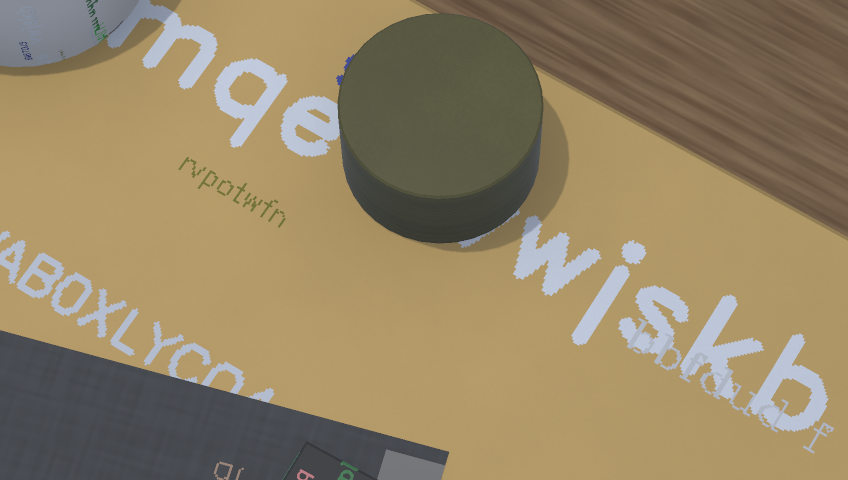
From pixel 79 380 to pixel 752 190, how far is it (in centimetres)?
20.1

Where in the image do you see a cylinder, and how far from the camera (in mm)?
(440, 127), 680 mm

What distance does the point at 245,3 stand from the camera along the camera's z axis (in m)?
0.73

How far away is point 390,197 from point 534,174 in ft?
0.15

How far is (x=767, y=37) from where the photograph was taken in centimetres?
159.7

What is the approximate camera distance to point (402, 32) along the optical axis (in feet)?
2.27

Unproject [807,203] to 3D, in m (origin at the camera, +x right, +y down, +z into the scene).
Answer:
(0.244, -0.023, 1.551)

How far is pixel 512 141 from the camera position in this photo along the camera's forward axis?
678 millimetres

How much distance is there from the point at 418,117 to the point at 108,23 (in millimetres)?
102

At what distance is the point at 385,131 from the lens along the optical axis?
26.76 inches

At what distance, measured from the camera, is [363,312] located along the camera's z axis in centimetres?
69.4

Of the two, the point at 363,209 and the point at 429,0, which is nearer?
the point at 363,209

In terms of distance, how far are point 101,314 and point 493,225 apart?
115 mm

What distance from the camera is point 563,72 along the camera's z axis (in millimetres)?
1589

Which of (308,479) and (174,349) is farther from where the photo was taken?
(174,349)

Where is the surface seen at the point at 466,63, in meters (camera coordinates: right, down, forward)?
(0.012, -0.050, 0.688)

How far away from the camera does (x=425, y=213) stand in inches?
26.87

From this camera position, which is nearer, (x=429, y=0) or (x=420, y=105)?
(x=420, y=105)
